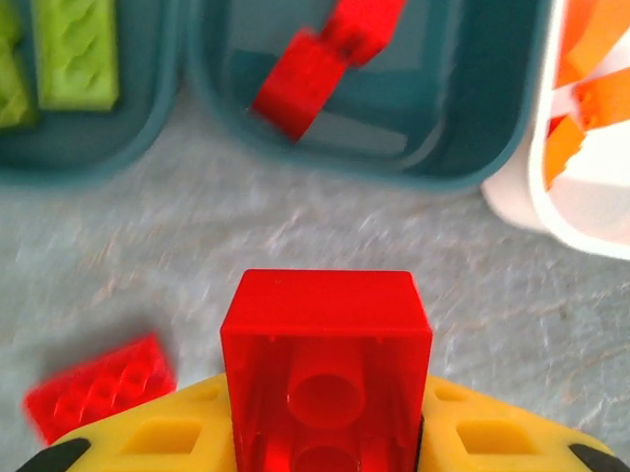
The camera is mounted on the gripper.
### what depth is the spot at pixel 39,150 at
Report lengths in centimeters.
21.1 centimeters

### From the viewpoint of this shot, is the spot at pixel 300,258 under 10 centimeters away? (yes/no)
No

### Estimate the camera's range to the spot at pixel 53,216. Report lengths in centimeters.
21.9 centimeters

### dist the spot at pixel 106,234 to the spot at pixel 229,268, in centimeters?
6.7 centimeters

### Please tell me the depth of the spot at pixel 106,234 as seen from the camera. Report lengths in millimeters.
226 millimeters

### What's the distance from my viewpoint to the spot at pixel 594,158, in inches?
11.5 inches

